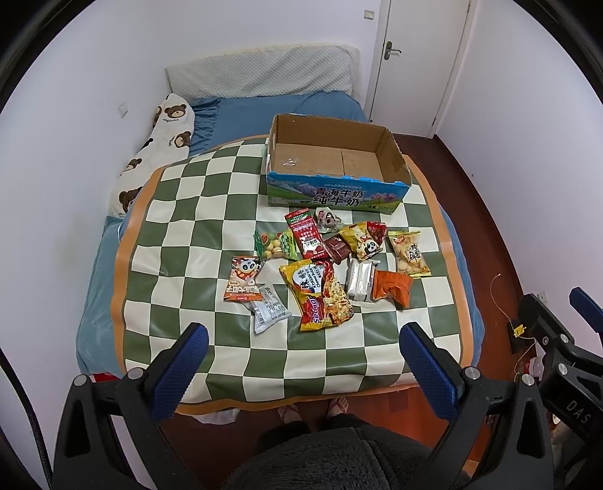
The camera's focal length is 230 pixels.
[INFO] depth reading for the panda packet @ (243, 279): 379 millimetres
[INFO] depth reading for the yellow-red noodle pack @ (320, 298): 380 millimetres
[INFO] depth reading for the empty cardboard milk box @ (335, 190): 382 millimetres
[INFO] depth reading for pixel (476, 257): 1289 millimetres
